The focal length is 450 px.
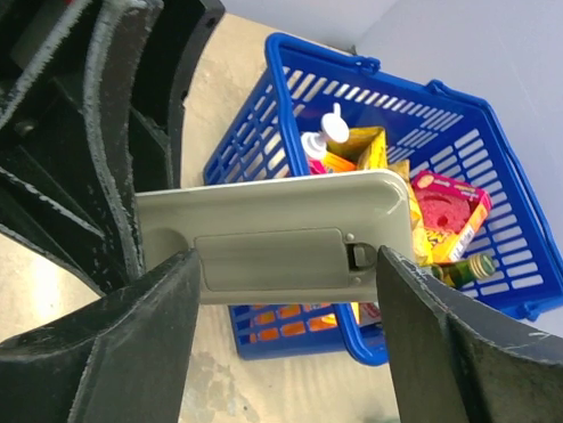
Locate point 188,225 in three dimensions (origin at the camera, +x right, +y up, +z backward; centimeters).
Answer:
(-3.4, -0.5, -16.5)

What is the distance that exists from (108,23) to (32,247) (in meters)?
0.092

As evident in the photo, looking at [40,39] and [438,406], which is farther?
[40,39]

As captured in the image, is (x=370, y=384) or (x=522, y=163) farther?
(x=522, y=163)

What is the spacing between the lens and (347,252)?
0.490 feet

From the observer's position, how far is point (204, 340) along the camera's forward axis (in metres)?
0.461

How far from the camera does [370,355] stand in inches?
11.88

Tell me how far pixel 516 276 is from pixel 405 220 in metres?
0.510

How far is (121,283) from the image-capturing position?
171 millimetres

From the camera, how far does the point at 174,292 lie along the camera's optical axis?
0.114 meters

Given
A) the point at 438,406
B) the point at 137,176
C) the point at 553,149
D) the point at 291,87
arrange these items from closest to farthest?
the point at 438,406
the point at 137,176
the point at 291,87
the point at 553,149

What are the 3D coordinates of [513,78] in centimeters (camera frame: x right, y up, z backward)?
(34.6, 19.9, -65.2)

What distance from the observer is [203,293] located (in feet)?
0.560

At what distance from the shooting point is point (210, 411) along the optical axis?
435mm

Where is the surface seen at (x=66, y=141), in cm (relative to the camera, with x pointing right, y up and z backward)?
(-7.2, 2.3, -15.1)

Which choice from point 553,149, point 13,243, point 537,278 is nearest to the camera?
point 13,243

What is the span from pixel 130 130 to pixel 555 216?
0.611 meters

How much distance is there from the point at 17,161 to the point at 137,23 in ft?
0.221

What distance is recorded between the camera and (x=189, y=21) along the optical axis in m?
0.160

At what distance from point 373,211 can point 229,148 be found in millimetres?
349

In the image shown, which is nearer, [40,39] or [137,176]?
[40,39]

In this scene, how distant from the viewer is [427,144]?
2.156 feet

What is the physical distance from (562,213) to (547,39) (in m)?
0.247
